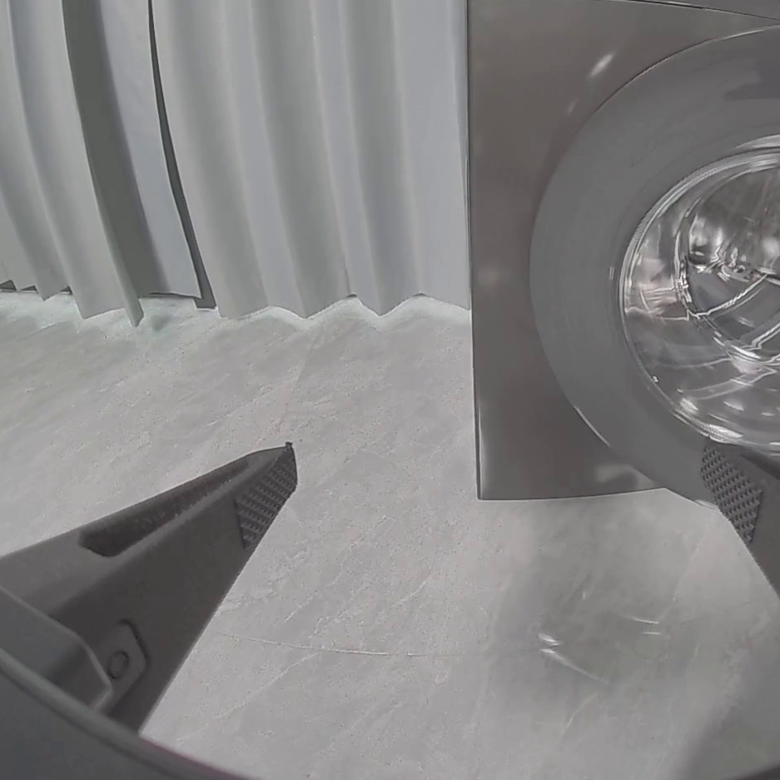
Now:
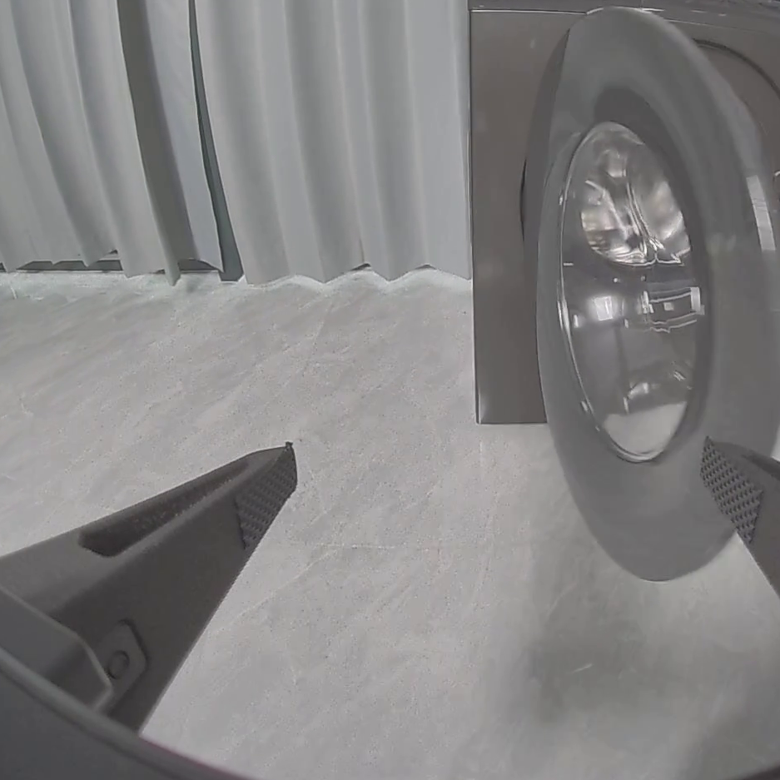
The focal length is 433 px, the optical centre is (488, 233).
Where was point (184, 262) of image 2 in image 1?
[149, 295]
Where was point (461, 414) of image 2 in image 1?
[459, 483]
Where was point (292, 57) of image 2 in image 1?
[262, 60]
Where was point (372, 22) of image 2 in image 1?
[354, 18]
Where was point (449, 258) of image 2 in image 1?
[446, 283]
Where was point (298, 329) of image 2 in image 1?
[275, 370]
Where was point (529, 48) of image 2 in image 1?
[550, 49]
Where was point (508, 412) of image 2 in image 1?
[514, 484]
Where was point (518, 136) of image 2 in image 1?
[533, 170]
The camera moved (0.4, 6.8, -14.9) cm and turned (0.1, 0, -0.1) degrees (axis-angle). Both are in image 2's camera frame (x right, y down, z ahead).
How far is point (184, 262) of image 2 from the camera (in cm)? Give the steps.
Match in image 1: (149, 295)
Lens distortion: too large to triangulate
Estimated depth ≈ 124.0 cm
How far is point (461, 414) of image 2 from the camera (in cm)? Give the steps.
Match in image 1: (459, 483)
Lens distortion: too large to triangulate
Estimated depth ≈ 82.3 cm
